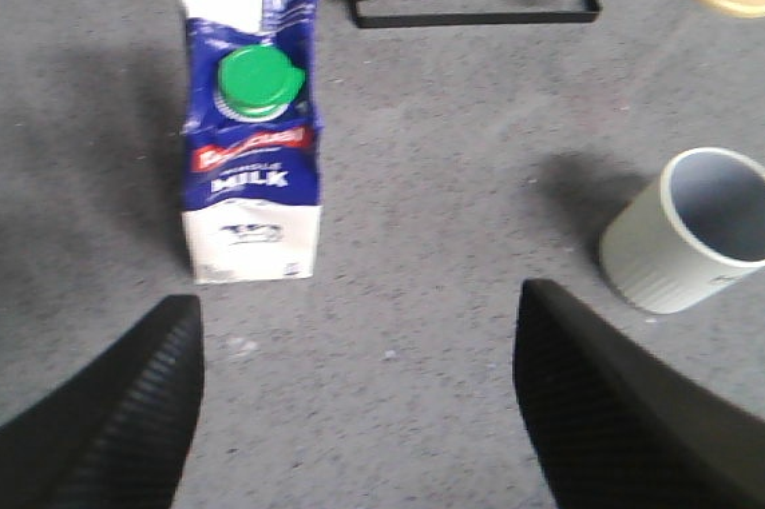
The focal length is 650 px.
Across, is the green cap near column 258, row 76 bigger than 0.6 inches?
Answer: yes
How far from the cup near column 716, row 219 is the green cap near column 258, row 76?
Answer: ~13.5 inches
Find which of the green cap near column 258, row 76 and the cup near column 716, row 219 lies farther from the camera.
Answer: the cup
